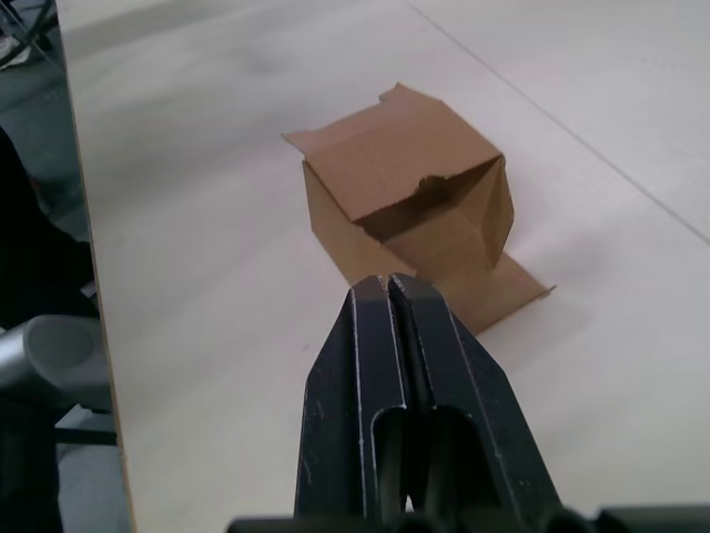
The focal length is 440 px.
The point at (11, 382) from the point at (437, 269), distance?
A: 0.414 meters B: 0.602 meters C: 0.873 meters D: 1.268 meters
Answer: A
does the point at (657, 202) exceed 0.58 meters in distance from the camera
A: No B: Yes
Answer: A
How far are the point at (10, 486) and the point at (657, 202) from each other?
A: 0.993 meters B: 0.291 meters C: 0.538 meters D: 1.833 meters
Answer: C
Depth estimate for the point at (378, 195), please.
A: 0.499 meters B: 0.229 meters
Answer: B
